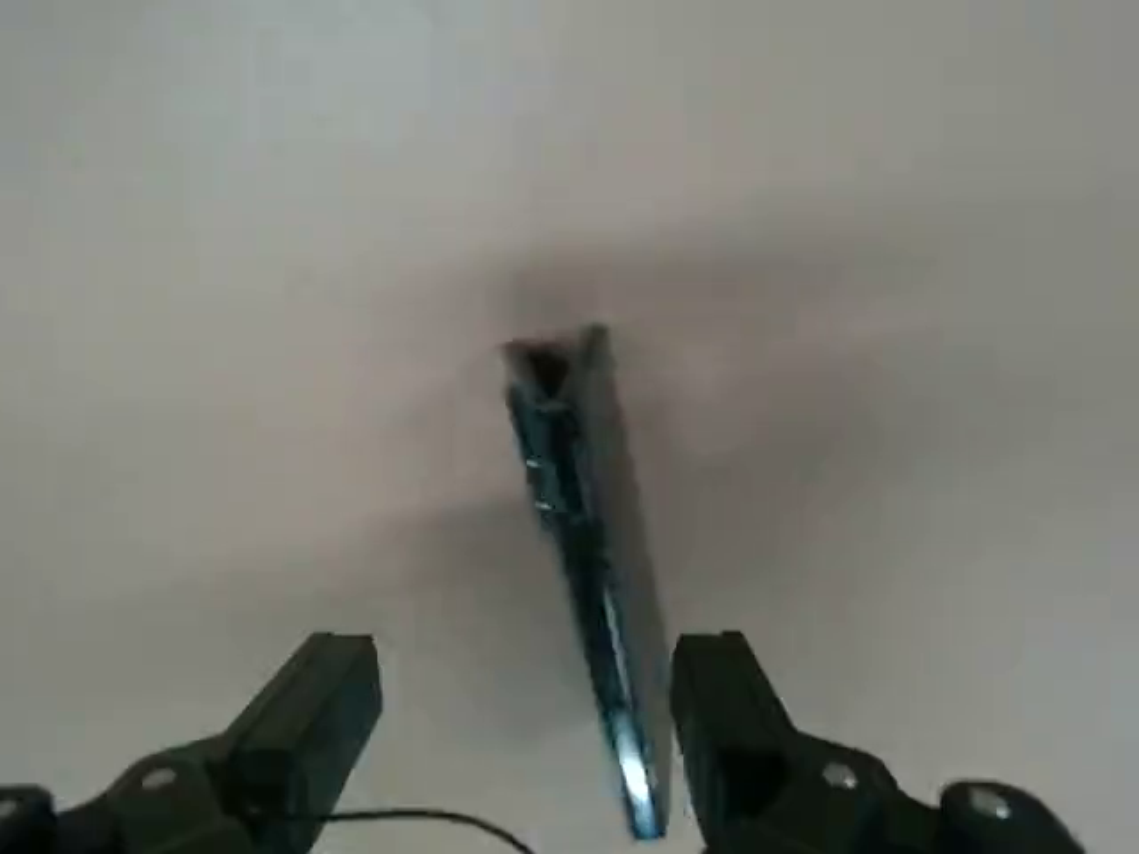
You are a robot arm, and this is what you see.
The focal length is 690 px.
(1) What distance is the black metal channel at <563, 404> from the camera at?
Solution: 6.9in.
